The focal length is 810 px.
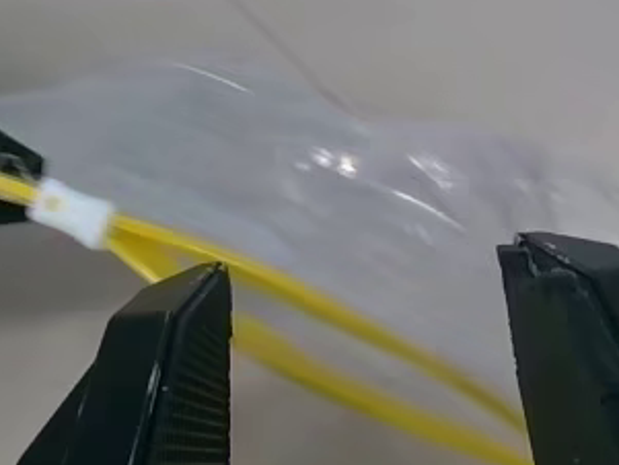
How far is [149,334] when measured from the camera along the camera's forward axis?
78 mm

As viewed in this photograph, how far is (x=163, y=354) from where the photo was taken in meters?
0.075

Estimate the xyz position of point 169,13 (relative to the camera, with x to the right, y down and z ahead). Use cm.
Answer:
(-4.6, -7.3, 26.5)

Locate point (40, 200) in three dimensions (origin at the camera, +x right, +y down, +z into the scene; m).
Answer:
(-0.041, -0.005, 0.122)

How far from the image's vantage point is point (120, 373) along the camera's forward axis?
0.240ft

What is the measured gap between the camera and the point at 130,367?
0.074 meters

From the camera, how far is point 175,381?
7.4 centimetres

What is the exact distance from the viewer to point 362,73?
263 millimetres

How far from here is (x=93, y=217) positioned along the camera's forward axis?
12.6 cm

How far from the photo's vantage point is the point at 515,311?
0.097 metres

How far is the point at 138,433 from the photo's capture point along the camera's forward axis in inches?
2.63
